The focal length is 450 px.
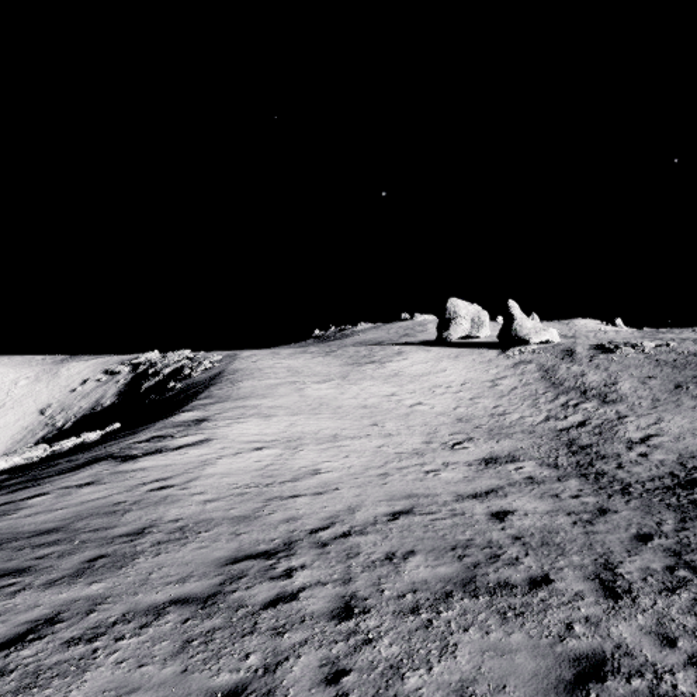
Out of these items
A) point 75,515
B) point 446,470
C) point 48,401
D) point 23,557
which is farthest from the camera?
point 48,401

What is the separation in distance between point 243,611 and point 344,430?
59.1ft

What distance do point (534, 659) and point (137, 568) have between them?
6576 millimetres

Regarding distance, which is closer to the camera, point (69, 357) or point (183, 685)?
point (183, 685)

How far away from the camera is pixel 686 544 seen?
27.9 feet

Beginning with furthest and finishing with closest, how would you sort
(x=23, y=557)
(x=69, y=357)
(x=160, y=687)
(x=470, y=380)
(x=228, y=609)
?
(x=69, y=357) → (x=470, y=380) → (x=23, y=557) → (x=228, y=609) → (x=160, y=687)

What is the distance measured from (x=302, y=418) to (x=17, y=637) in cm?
2098

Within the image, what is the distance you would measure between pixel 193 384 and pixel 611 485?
37002mm

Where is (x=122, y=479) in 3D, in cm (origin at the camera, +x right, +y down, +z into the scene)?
(-699, 420, 1453)

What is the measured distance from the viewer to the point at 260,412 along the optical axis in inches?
1071

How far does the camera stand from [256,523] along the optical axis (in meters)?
10.4

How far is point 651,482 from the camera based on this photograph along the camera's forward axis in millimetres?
14378

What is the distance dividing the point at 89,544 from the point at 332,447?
38.7 ft

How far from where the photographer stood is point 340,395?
3433 cm

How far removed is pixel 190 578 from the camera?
750 centimetres

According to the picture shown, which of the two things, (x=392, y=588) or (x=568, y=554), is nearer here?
(x=392, y=588)

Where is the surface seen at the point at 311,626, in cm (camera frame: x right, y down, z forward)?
(-48, 369, 583)

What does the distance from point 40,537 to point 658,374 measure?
41480mm

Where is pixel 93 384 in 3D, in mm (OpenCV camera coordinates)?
(-32421, 4965, 60504)

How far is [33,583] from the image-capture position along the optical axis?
7.55 m

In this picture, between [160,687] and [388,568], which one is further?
[388,568]

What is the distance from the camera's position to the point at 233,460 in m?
16.9

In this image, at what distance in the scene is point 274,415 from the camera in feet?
88.0
